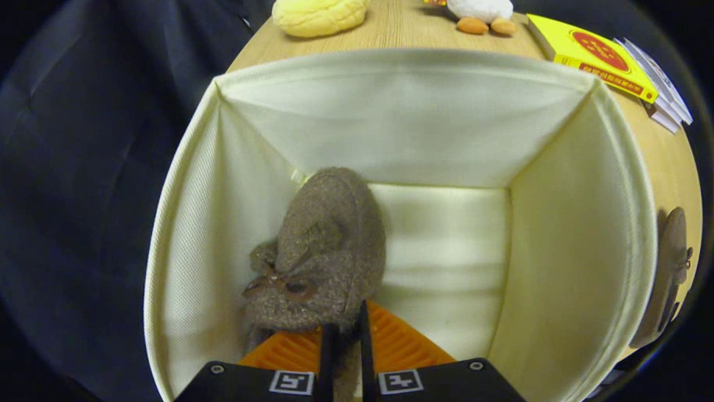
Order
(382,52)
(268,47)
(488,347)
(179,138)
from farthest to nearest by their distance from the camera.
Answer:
(179,138), (268,47), (488,347), (382,52)

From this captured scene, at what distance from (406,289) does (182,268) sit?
17.2 cm

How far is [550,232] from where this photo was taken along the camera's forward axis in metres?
0.13

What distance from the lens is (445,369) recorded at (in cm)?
6.5

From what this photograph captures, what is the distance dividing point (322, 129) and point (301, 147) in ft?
0.10

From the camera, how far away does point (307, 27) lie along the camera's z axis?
30.9 cm

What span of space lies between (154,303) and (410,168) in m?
0.19

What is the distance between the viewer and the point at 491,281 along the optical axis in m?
0.19

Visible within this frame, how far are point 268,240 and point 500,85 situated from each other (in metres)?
0.18

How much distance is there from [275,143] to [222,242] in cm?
8.7

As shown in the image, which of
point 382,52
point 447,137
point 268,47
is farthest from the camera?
point 268,47

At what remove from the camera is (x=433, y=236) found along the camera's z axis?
21.5 centimetres

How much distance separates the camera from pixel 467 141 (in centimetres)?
14.6

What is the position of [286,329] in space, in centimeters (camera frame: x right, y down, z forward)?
(-3.4, 7.3, 10.9)

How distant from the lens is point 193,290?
0.334ft

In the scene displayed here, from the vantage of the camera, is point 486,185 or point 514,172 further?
point 486,185

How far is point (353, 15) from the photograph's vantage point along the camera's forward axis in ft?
1.00

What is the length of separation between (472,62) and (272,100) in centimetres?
10.4

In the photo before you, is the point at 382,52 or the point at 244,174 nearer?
the point at 382,52

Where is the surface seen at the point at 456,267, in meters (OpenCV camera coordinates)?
(0.086, 0.065, 0.203)

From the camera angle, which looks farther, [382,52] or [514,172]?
[514,172]

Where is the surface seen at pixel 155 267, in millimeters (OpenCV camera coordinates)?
(-87, 33, 82)

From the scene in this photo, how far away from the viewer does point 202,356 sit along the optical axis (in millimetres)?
96
